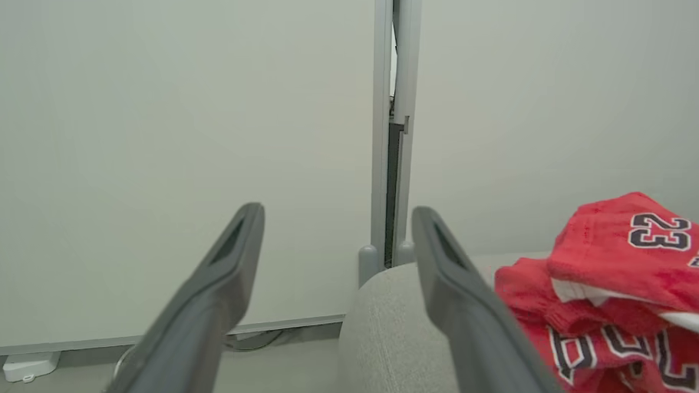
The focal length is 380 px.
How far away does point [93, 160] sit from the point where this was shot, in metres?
Approximately 0.62 m.
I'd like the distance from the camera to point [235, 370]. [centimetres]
Around 77 cm.
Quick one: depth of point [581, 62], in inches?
Point [581, 62] sits about 28 in away.
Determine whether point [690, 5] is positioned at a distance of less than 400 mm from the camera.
nope
